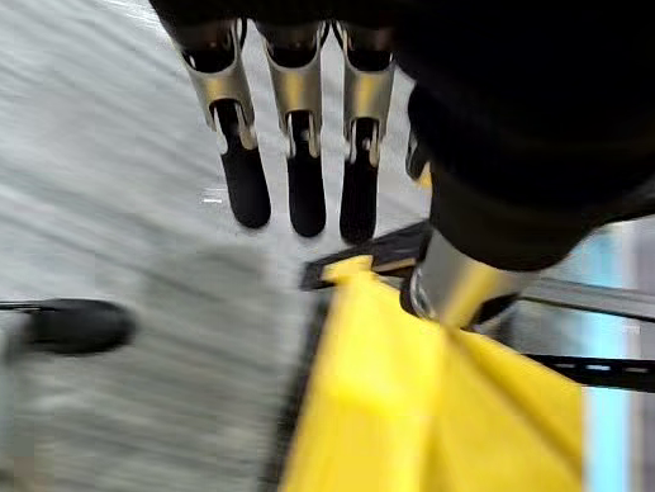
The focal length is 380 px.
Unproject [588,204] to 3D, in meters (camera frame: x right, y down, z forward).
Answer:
(0.043, -0.007, 0.061)

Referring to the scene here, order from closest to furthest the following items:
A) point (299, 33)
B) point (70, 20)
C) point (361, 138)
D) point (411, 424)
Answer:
point (299, 33) → point (361, 138) → point (411, 424) → point (70, 20)

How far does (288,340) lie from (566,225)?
0.59m

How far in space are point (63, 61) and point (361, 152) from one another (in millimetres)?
636

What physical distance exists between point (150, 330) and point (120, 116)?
32.6 centimetres

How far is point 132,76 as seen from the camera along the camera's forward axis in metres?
0.62

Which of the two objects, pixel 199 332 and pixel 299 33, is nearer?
pixel 299 33

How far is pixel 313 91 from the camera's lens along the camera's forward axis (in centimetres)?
13.9

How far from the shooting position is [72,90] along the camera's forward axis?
0.58 meters

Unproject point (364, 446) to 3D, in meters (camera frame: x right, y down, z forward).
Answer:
(0.042, 0.223, 0.424)

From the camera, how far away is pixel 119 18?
0.64 metres

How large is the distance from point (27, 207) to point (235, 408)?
1.268 ft

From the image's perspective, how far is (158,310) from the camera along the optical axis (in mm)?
554

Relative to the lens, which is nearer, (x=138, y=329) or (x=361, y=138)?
(x=361, y=138)

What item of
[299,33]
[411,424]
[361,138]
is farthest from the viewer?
[411,424]

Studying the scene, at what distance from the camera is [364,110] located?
124 millimetres

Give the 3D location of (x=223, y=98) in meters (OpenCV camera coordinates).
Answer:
(-0.034, -0.048, 0.127)

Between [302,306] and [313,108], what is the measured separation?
53.6 centimetres

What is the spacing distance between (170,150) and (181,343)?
299mm

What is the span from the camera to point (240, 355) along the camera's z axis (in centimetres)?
58.9

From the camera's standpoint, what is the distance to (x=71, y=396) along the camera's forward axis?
19.28 inches

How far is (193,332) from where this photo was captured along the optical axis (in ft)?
1.86
